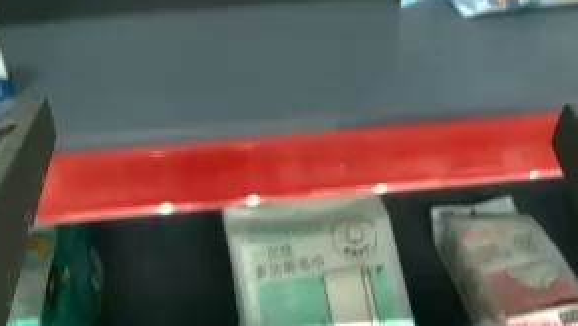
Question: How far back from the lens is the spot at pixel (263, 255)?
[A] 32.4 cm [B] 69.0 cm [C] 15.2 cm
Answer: [B]

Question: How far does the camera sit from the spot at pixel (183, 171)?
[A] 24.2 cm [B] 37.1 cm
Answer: [B]

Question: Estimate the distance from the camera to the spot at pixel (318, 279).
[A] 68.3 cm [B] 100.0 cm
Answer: [A]

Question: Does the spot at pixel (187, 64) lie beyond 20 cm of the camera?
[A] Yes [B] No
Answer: [A]

